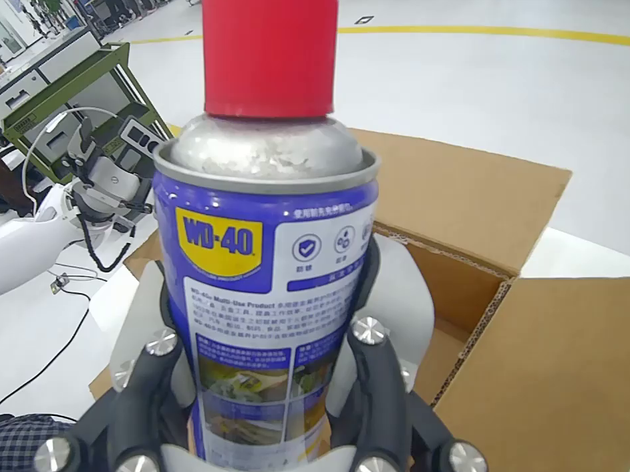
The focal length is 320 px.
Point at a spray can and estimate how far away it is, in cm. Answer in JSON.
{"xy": [265, 189], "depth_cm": 6.7}
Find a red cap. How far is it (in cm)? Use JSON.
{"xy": [268, 23], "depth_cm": 6.3}
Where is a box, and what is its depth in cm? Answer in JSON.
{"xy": [550, 373], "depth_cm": 19.1}
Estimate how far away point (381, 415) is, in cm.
6.6
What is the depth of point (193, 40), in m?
3.523
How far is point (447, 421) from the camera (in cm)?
22.9
